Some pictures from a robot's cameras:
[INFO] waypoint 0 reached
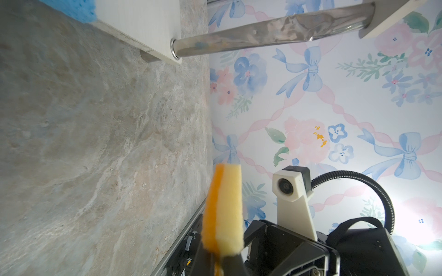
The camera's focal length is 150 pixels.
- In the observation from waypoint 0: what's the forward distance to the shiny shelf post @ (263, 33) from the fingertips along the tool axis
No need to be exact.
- 20 cm
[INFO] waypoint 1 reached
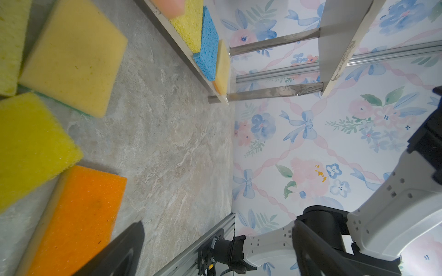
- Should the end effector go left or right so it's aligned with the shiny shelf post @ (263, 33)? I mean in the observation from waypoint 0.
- right
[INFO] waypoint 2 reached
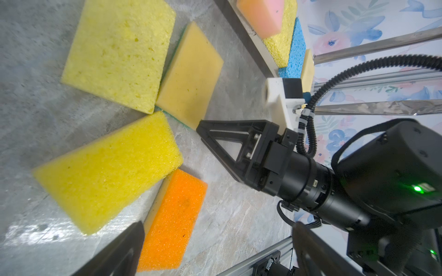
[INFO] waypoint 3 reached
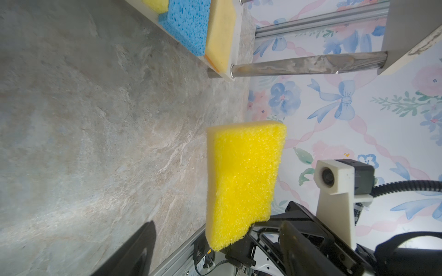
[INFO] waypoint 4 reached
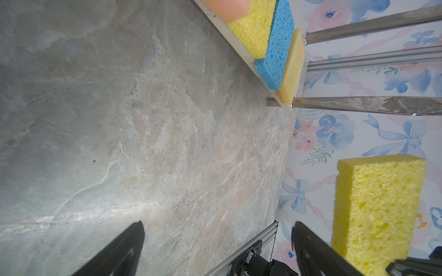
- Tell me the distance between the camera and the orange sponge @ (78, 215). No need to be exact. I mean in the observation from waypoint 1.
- 17 cm
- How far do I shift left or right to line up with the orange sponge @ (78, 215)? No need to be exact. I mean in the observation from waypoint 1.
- left 15 cm
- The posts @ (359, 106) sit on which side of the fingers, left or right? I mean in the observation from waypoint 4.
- right
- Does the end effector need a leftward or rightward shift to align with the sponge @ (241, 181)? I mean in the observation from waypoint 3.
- right
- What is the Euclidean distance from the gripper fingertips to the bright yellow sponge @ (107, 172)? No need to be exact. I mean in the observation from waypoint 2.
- 12 cm
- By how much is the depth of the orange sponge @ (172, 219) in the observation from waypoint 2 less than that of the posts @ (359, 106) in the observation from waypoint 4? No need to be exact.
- 12 cm
